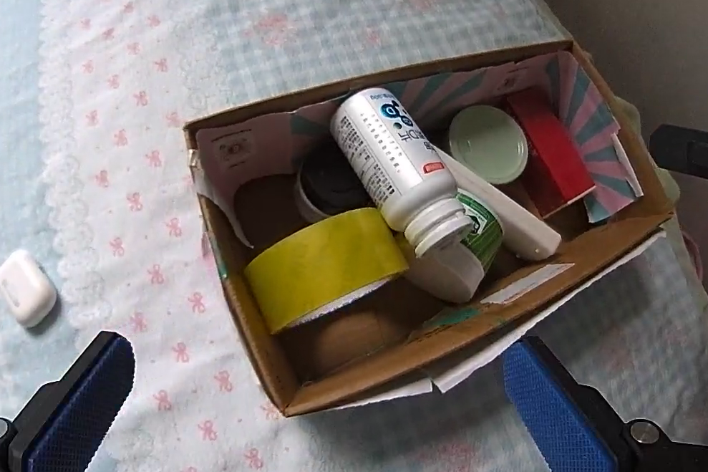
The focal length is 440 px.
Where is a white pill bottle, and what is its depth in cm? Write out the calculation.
Pixel: (398, 166)
Edges: (353, 95), (448, 244)
Span in pixels = √((448 - 353)² + (244 - 95)²) = 177 px
Real span ≈ 10.9 cm
Depth = focal length × real span / span in pixels = 440 × 10.9 / 177 = 27.1 cm
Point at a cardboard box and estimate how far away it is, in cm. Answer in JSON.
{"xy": [517, 289], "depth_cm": 27.1}
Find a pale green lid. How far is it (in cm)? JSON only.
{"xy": [485, 140], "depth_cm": 33.0}
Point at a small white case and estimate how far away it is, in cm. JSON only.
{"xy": [28, 292], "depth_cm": 28.2}
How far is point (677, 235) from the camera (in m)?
0.392
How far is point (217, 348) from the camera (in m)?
0.305
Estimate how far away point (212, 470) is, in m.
0.271
